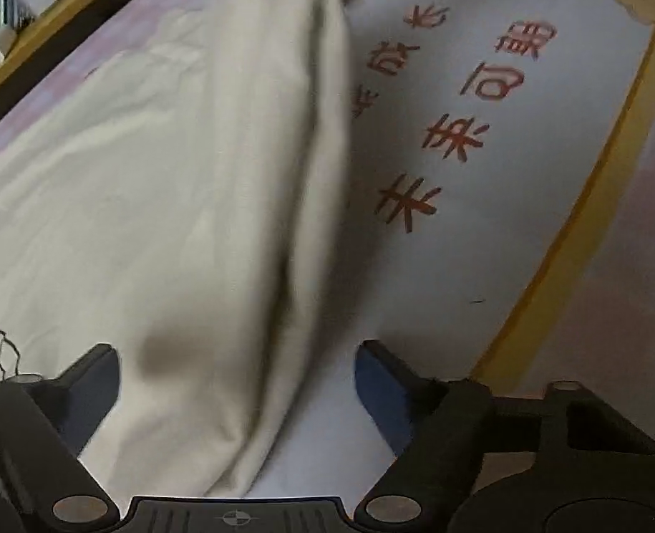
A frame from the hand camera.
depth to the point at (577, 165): 0.180 m.
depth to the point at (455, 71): 0.235 m.
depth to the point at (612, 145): 0.179 m.
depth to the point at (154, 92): 0.274 m.
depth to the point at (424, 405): 0.102 m.
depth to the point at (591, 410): 0.086 m.
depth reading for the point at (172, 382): 0.163 m.
